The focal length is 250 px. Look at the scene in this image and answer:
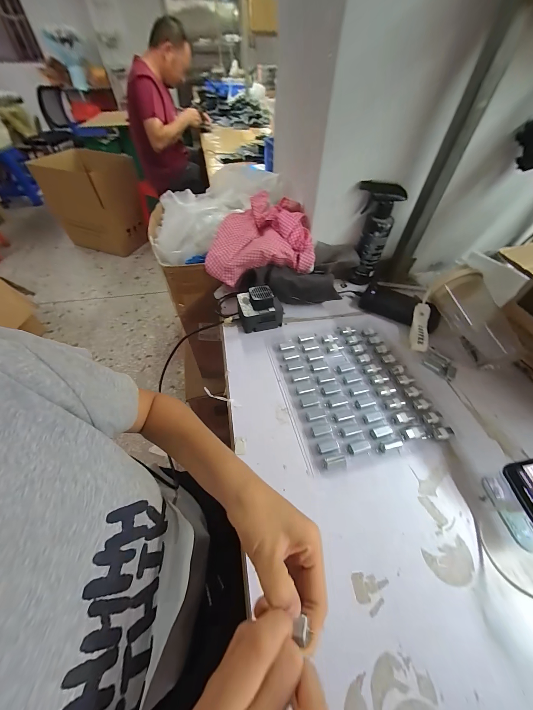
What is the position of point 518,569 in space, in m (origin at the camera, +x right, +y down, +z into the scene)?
(0.274, 0.234, 0.270)

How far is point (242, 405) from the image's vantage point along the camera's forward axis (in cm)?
38.7

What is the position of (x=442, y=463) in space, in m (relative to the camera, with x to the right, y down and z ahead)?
(0.241, 0.149, 0.341)

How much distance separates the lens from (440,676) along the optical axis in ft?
0.736

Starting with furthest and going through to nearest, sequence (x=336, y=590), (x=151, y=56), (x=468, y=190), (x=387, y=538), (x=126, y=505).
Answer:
(x=151, y=56) > (x=468, y=190) > (x=387, y=538) > (x=336, y=590) > (x=126, y=505)

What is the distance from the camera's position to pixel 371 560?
10.82 inches

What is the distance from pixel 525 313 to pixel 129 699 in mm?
673

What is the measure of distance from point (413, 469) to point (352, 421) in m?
0.096

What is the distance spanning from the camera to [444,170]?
43.7 centimetres

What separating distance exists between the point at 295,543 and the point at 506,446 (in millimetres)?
372

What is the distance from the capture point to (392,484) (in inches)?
12.64

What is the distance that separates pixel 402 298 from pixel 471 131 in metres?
0.273

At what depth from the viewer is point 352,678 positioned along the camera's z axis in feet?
0.725

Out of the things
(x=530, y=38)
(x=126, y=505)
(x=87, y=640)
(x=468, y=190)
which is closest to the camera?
(x=87, y=640)

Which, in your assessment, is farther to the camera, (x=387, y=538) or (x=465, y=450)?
(x=465, y=450)

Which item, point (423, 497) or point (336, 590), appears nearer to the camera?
point (336, 590)

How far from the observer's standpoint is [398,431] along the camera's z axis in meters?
0.360

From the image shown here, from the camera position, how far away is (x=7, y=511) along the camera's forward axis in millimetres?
148

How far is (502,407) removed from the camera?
40.5 cm

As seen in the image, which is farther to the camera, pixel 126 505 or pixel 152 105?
pixel 152 105

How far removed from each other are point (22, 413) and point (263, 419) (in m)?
0.265

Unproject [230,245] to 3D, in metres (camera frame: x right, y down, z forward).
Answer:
(-0.079, -0.239, 0.541)

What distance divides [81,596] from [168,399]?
206 mm
